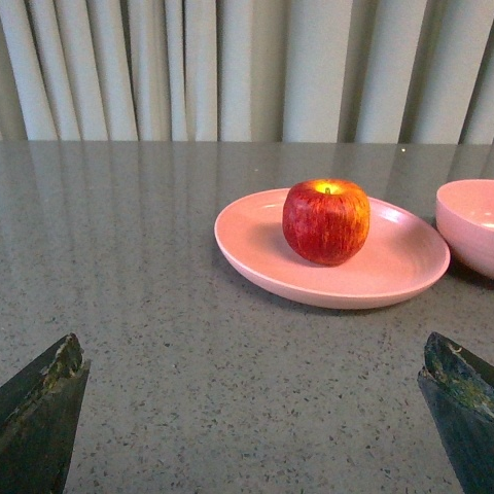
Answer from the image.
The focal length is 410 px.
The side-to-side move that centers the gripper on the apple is 8.2 cm right.
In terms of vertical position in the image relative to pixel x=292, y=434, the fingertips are further up.
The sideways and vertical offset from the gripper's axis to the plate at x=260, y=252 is 3.8 cm right and 11.4 cm down.
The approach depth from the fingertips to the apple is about 20.5 cm.
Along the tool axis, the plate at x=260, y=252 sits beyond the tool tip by 24.1 cm.
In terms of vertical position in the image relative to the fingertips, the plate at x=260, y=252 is further up.
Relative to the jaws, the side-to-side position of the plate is 3.8 cm right.
